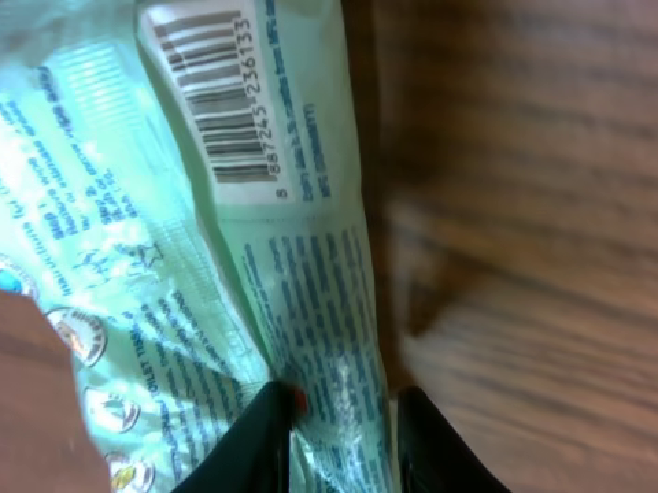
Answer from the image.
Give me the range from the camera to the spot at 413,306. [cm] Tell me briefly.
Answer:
10.5cm from the camera.
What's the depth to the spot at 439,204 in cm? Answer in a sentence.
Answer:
I'd estimate 9.2cm.
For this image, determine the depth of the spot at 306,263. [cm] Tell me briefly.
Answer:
Somewhere near 7.5cm.
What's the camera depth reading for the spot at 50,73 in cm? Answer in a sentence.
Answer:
It's about 7.8cm away.
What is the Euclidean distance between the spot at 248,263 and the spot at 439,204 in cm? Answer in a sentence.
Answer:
It's about 4.1cm.
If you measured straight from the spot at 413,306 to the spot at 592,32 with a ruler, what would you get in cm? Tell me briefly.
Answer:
About 6.5cm.
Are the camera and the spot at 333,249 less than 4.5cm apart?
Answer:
no
